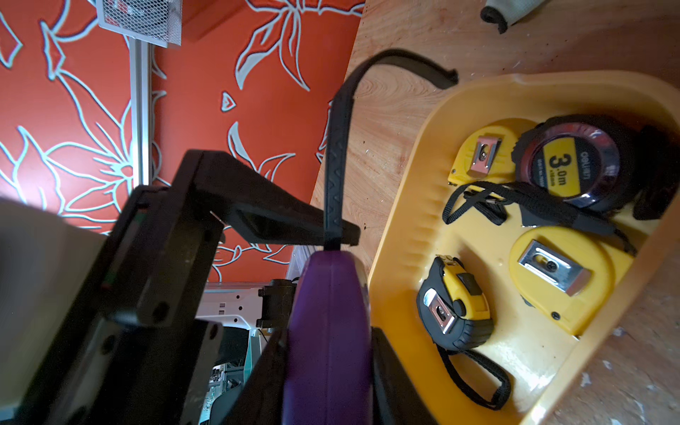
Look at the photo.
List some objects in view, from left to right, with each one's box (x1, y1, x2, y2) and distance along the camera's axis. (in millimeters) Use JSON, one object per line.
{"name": "yellow plastic bin", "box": [369, 71, 680, 424], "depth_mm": 174}
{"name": "black tape measure", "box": [416, 256, 511, 410], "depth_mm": 206}
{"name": "yellow tape measure", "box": [448, 118, 536, 186], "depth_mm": 205}
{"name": "yellow tape measure", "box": [509, 226, 633, 335], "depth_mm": 148}
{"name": "black tape measure", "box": [512, 115, 641, 212], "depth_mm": 136}

